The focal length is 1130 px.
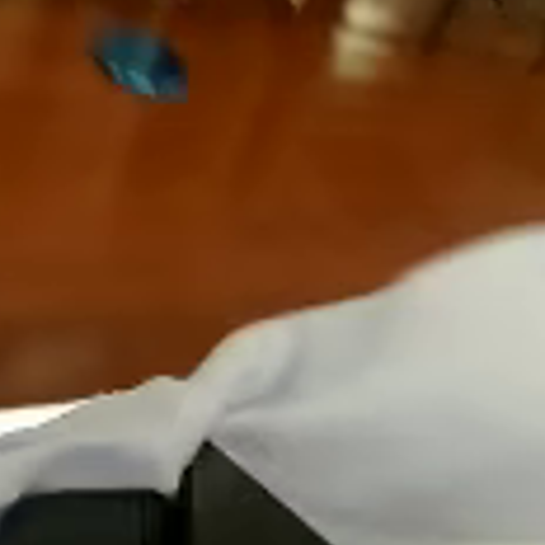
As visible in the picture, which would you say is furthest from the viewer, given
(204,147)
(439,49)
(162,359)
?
(439,49)

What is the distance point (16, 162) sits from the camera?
1.042 m

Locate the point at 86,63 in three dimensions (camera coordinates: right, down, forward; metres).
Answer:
(-0.199, -0.225, 1.208)

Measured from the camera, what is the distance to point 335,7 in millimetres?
1540

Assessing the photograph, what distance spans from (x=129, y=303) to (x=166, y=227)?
12.0 centimetres

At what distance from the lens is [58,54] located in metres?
1.202

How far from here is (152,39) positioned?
129.2cm

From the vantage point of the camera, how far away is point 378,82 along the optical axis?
56.32 inches

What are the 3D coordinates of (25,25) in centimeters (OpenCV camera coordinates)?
(-26.8, -26.9, 121.7)

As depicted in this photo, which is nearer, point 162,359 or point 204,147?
point 162,359

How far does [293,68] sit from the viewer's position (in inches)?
54.08

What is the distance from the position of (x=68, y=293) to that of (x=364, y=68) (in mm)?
641

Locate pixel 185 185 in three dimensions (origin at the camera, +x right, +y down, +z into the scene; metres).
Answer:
(-0.086, -0.086, 1.116)

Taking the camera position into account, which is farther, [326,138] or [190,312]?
[326,138]

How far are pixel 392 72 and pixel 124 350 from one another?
68.5 cm

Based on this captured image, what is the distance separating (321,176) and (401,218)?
0.096 m

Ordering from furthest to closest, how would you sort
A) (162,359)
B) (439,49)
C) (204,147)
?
(439,49) → (204,147) → (162,359)

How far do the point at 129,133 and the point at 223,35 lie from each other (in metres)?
0.279

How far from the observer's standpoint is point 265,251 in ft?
3.567

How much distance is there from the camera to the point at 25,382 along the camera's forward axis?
0.852m

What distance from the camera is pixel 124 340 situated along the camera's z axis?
0.925m

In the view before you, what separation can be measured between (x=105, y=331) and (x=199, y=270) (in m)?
0.136

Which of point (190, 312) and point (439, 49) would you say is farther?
point (439, 49)
